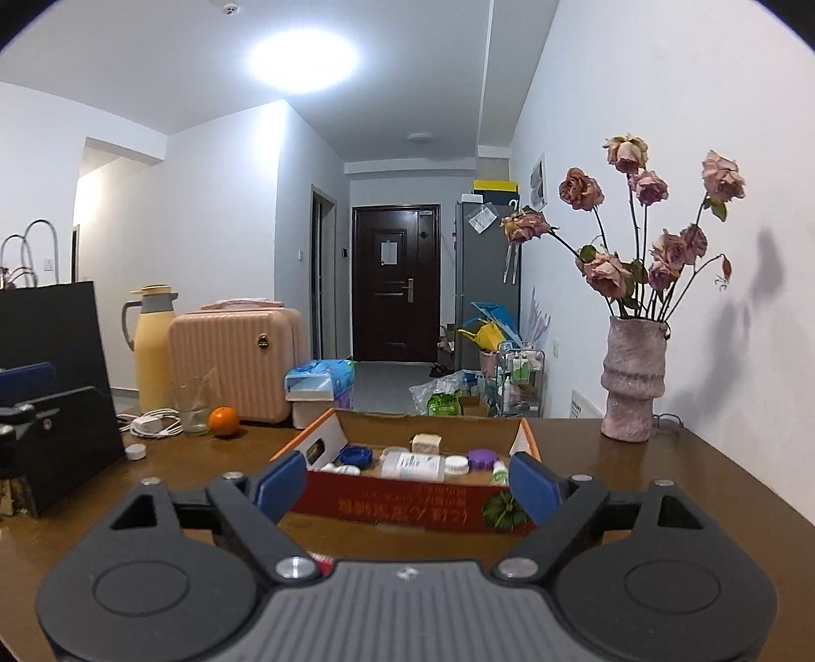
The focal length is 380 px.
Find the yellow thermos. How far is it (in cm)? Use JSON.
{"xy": [151, 352], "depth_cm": 72.0}
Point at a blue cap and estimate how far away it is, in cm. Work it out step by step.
Location: (355, 454)
Edge pixels: (339, 453), (373, 461)
Span in the image = √((373 - 339)² + (461 - 453)²) = 35 px
Actual span ≈ 5.5 cm
Distance = focal length · actual span / span in the image = 380 · 5.5 / 35 = 59.7 cm
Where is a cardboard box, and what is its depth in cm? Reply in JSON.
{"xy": [398, 502], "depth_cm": 40.9}
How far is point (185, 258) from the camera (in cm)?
282.3
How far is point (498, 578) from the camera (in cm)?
5.4
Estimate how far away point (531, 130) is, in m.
2.230
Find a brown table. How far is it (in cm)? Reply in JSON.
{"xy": [679, 463], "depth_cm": 53.0}
